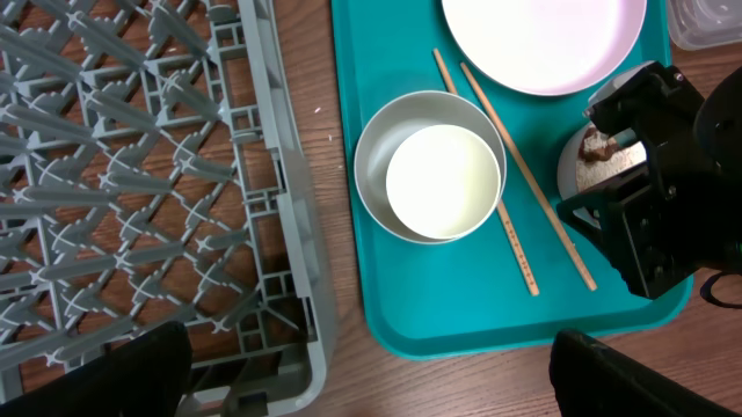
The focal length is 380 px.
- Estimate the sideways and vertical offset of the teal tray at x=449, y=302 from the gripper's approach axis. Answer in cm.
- right by 7.1cm and down by 15.4cm
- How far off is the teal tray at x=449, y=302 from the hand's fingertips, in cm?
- 26.1cm
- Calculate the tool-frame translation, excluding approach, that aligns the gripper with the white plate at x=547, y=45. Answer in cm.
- right by 16.2cm and up by 5.7cm
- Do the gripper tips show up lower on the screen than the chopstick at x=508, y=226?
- yes
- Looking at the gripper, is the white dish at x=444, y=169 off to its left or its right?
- right
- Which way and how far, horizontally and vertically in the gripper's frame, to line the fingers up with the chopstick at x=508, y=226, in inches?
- right by 4.9in and down by 3.6in
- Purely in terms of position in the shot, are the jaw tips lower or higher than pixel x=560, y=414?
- higher
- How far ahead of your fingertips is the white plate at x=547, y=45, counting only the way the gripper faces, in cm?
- 30.4cm
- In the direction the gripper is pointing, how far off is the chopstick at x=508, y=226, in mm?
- 229mm
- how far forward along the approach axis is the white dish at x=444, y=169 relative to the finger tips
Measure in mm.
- 169mm
